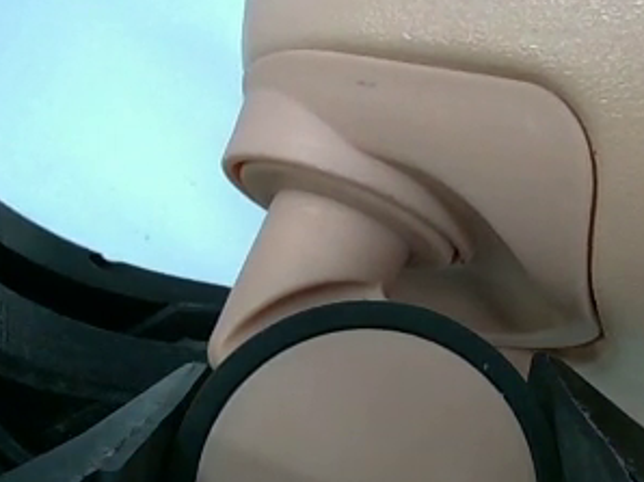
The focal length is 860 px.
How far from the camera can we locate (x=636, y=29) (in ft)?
0.352

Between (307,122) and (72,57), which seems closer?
(307,122)

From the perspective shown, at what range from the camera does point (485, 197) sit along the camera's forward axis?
4.99 inches

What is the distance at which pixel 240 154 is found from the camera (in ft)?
0.451

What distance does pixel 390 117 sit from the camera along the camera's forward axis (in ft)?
0.418

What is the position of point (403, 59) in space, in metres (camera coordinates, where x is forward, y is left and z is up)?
(0.124, -0.012, 0.026)

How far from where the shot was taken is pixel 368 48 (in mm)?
125

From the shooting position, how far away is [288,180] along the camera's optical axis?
0.455 ft

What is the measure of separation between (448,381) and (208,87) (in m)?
0.357

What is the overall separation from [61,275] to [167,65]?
0.972ft

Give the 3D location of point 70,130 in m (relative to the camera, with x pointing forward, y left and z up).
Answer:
(0.478, 0.137, 0.060)

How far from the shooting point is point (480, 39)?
117 millimetres

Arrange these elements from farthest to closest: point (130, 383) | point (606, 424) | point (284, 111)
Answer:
1. point (130, 383)
2. point (284, 111)
3. point (606, 424)

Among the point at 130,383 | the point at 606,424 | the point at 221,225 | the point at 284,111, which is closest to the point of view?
the point at 606,424

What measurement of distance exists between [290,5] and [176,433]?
6.6 cm

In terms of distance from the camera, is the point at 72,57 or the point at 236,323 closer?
the point at 236,323

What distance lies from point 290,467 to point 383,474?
0.012 meters

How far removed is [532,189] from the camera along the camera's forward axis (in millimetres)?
121

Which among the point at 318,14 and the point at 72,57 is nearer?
the point at 318,14

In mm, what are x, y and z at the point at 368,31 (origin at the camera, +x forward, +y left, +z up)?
(125, -7, 31)

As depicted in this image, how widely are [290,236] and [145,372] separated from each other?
76 millimetres

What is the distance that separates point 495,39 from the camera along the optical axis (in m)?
0.115

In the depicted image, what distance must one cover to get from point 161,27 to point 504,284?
38.0cm
